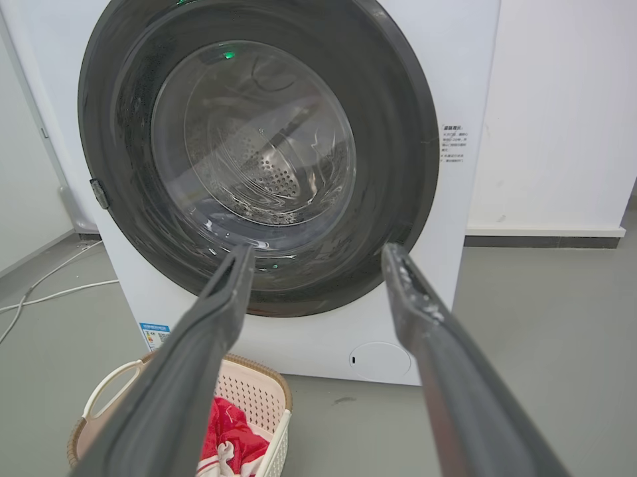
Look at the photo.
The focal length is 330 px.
Q1. Give me the depth of the spot at <42, 175>. (in centimeters)
A1. 120.3 centimeters

Q2. What's the depth of the spot at <40, 221> in this frame? (in centimeters)
A2. 120.6 centimeters

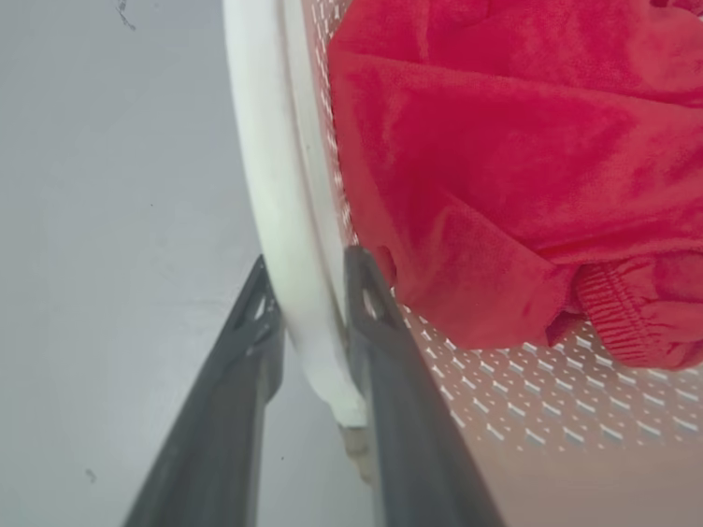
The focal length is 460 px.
Q3. Give me the depth of the spot at <36, 382>. (in centimeters)
A3. 31.5 centimeters

Q4. What's the depth of the spot at <235, 235> in this frame? (in centimeters)
A4. 29.0 centimeters

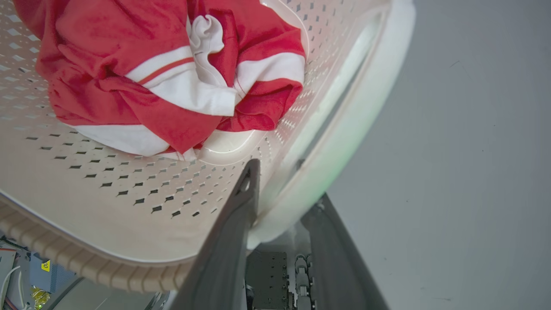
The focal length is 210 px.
Q5. Give me the depth of the spot at <184, 82>. (in centimeters)
A5. 18.2 centimeters

Q6. What's the depth of the spot at <465, 126> in this frame? (in centimeters)
A6. 25.6 centimeters

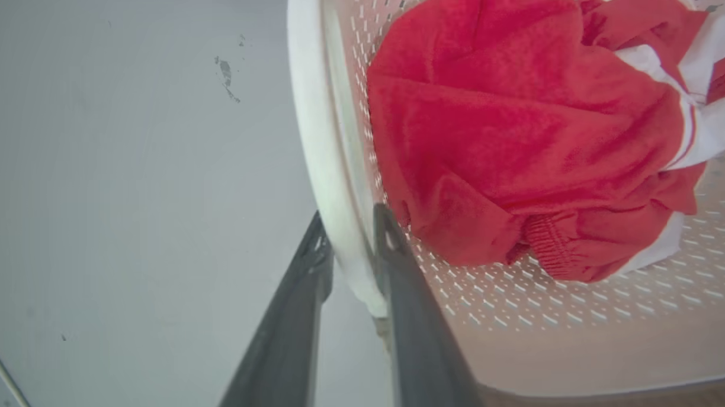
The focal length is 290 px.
Q7. Give me the depth of the spot at <607, 205>. (in centimeters)
A7. 18.5 centimeters

Q8. What's the depth of the spot at <130, 136> in this frame? (in centimeters)
A8. 32.1 centimeters

